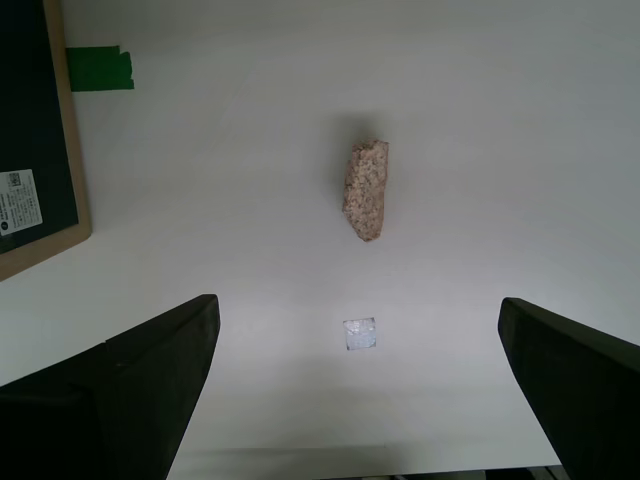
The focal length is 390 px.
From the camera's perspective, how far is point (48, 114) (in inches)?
8.62

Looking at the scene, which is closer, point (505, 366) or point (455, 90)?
point (455, 90)

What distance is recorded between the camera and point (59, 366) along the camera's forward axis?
6.5cm

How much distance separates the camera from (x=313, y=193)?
0.270 meters

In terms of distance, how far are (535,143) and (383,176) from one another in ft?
0.384

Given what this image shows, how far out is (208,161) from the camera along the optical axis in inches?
10.31

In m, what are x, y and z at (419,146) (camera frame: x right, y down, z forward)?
(0.063, -0.068, 0.265)

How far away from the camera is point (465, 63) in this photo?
252 mm

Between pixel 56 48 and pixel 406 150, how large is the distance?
22.5 cm

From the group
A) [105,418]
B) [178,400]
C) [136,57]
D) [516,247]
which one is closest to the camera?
[105,418]

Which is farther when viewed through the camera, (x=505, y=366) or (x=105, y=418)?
(x=505, y=366)

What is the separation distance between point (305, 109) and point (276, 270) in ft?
0.376

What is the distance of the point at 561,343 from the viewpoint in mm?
81

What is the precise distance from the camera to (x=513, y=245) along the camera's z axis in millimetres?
286

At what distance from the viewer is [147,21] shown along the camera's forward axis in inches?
9.35

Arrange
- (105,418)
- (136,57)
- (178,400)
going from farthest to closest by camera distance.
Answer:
(136,57) > (178,400) > (105,418)

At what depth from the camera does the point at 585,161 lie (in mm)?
272

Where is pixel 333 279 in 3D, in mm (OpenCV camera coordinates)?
(4, 25, 288)

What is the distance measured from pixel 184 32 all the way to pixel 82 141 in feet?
0.325

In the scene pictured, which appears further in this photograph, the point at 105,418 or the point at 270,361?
the point at 270,361

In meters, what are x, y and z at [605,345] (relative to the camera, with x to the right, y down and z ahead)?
(0.054, 0.019, 0.075)

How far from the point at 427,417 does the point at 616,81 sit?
0.939 feet

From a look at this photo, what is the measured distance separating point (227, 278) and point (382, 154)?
0.468 feet
